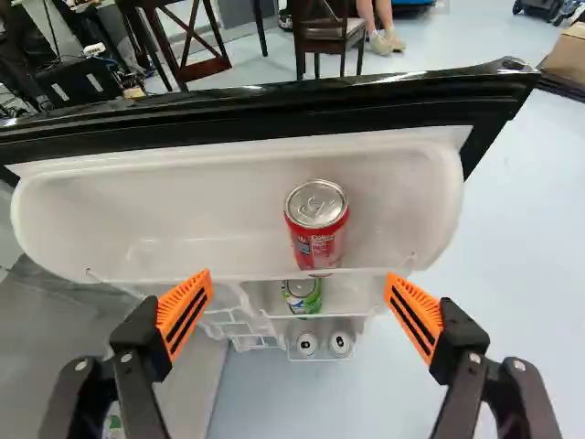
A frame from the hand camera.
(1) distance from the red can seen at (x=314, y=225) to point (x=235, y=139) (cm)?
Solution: 9.3cm
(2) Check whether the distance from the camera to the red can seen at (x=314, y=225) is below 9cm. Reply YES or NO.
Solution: NO
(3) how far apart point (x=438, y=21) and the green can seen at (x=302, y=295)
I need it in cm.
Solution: 407.3cm
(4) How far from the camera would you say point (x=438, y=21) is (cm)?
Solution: 273.2cm
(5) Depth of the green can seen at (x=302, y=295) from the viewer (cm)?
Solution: 32.6cm
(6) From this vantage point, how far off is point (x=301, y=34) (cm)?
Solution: 143.5cm
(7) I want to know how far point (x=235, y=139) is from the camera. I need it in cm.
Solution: 17.3cm
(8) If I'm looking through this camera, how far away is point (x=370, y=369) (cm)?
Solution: 68.6cm
